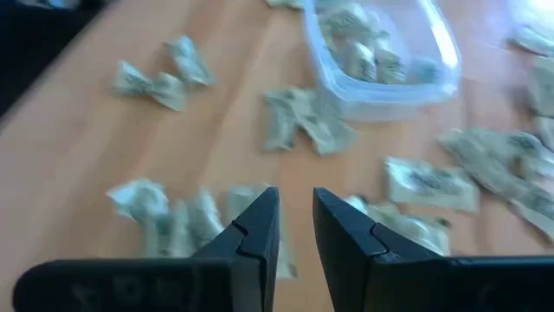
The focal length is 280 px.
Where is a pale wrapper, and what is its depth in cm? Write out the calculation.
Position in the image: (164, 87)
Opposite edges: (115, 76), (185, 96)
Size in the image = √((185 - 115)² + (96 - 76)²) = 73 px
Real size ≈ 5.2 cm
Distance from the camera = focal length · real size / size in the image = 280 · 5.2 / 73 = 19.9 cm
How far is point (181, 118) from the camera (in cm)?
20.3
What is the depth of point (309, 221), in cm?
17.6
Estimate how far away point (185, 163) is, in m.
0.187
